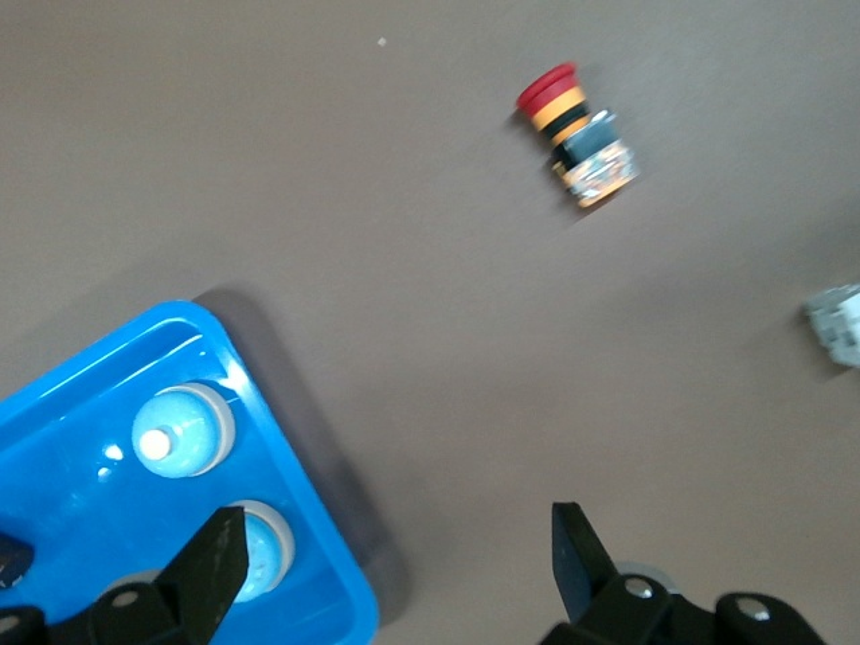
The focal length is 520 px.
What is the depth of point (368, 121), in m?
0.337
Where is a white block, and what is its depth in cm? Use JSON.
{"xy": [840, 324], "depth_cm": 28.6}
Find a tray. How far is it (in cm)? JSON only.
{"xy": [309, 497], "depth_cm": 33.1}
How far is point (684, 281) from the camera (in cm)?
32.1
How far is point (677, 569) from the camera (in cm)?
33.6
